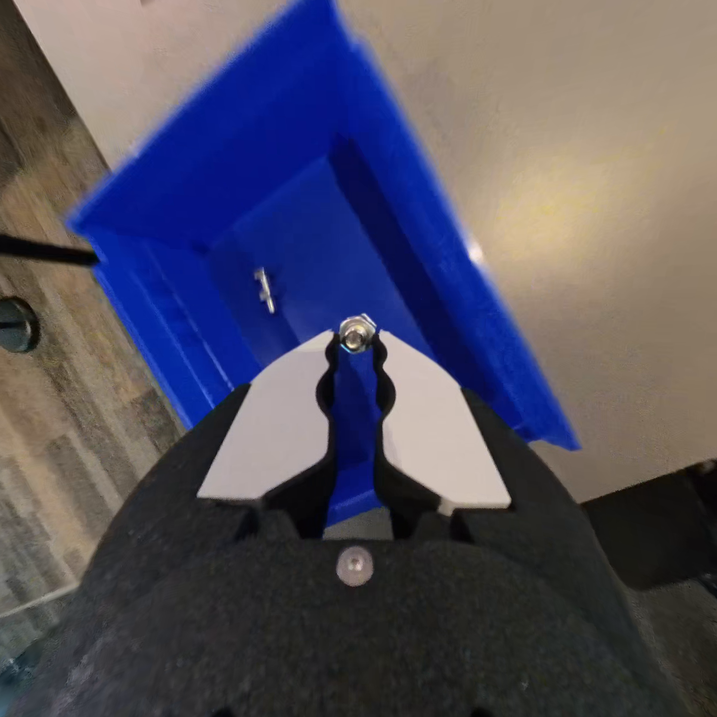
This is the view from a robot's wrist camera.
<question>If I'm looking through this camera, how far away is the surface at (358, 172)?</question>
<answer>10.1 in</answer>
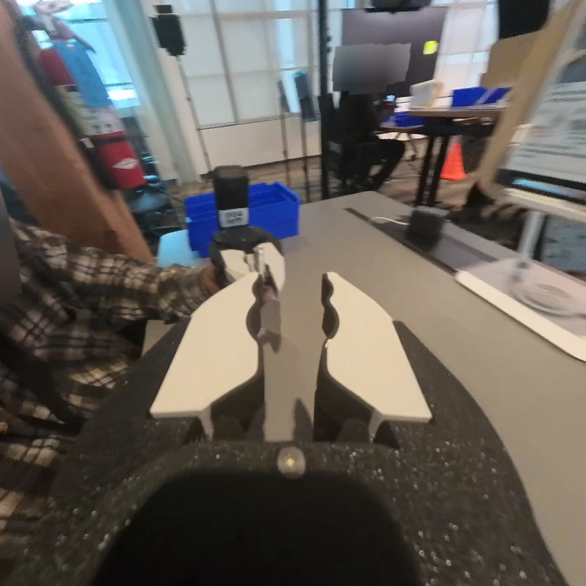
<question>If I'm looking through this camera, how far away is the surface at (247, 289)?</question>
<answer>4.3 in</answer>
